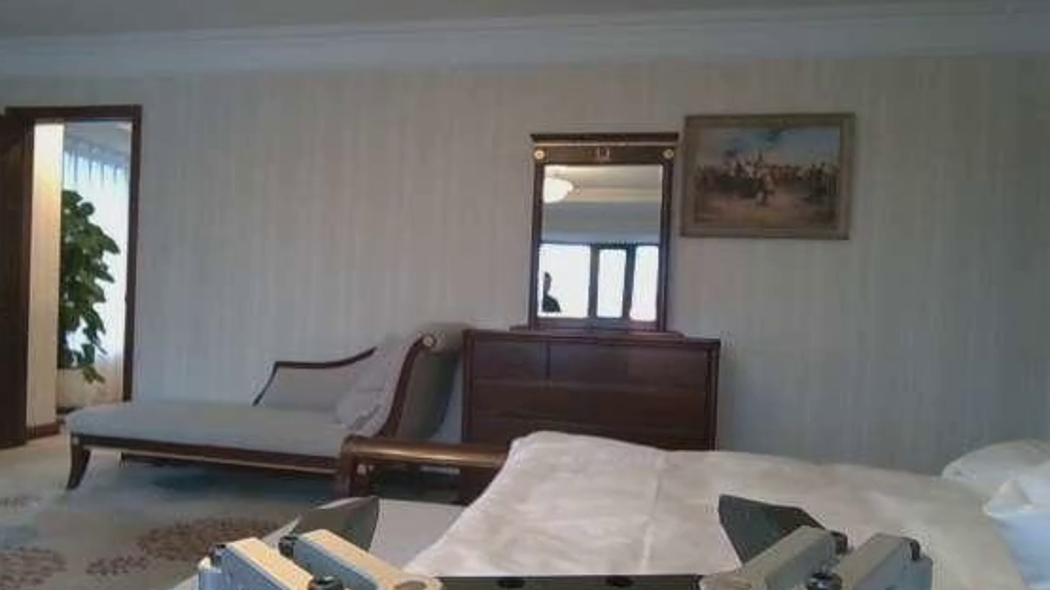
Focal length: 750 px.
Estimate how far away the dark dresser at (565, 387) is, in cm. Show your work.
Actual span ~ 112.1 cm
Endpoints: (465, 385), (716, 392)
Span in the image = sqrt((716 - 465)**2 + (392 - 385)**2) = 251 px
Depth = focal length * actual span / span in the image = 750 * 112.1 / 251 = 335.0 cm
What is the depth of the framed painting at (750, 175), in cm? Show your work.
Actual span ~ 78.8 cm
Endpoints: (682, 175), (850, 175)
Span in the image = 850 - 682 = 168 px
Depth = focal length * actual span / span in the image = 750 * 78.8 / 168 = 351.8 cm
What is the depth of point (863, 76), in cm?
352.7
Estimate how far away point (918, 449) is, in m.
3.50
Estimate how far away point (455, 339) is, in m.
3.37
